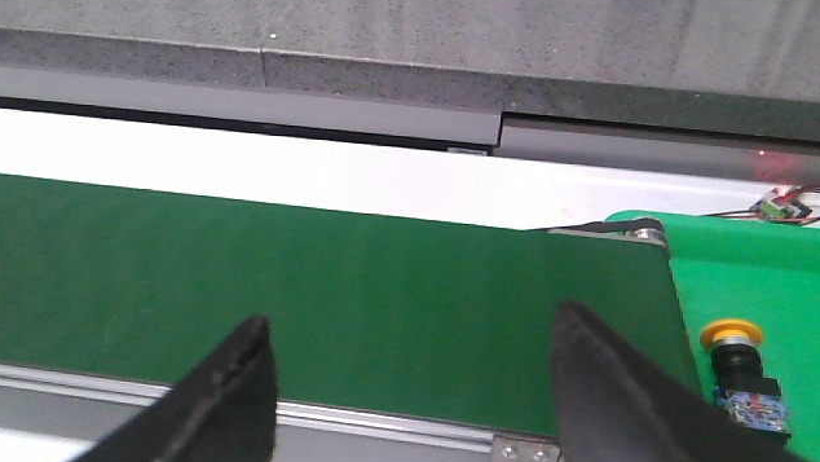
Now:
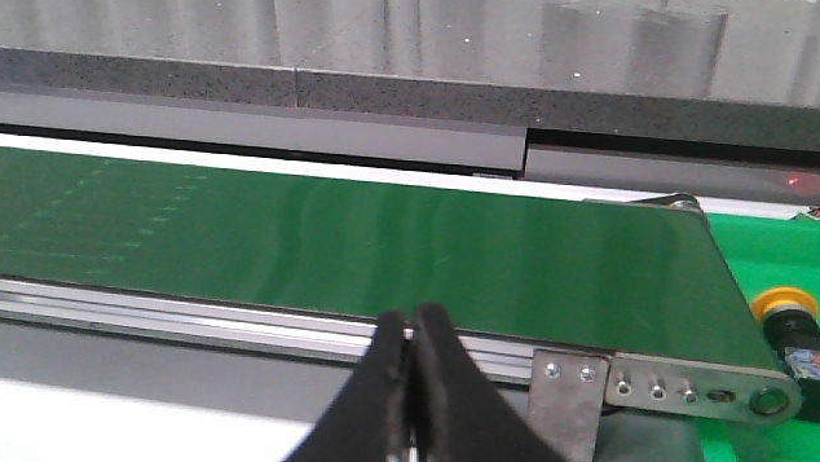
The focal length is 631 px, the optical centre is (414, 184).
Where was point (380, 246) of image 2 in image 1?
[353, 303]
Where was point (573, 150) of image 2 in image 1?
[548, 128]
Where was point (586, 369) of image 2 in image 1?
[540, 452]
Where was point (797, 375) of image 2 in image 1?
[732, 421]
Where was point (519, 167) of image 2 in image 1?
[494, 142]
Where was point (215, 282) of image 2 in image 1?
[195, 360]
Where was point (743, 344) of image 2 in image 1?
hidden
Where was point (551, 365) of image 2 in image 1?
[508, 448]
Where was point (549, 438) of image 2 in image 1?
out of view
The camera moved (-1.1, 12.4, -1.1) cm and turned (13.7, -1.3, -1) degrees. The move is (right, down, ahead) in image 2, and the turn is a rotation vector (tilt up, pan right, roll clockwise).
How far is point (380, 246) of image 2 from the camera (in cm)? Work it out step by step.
In image 1: (353, 303)
Lens distortion: small
Corrected for the turn = (353, 303) rotated by (-13.7, 1.3, 1) degrees = (360, 468)
Parallax in y = 468 - 246 = 222 px
Pixels from centre = 468 - 184 = 284 px
Depth = (focal length * move down - pixels from centre * move ahead) / parallax = (631 * 12.4 - 284 * (-1.1)) / 222 = (7824.4 - (-312.4)) / 222 = 8136.8 / 222 = 36.7 cm
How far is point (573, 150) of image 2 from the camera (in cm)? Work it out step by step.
In image 1: (548, 128)
Lens distortion: small
Corrected for the turn = (548, 128) rotated by (-13.7, 1.3, 1) degrees = (564, 282)
Parallax in y = 282 - 150 = 132 px
Pixels from centre = 282 - 184 = 98 px
Depth = (focal length * move down - pixels from centre * move ahead) / parallax = (631 * 12.4 - 98 * (-1.1)) / 132 = (7824.4 - (-107.8)) / 132 = 7932.2 / 132 = 60.1 cm
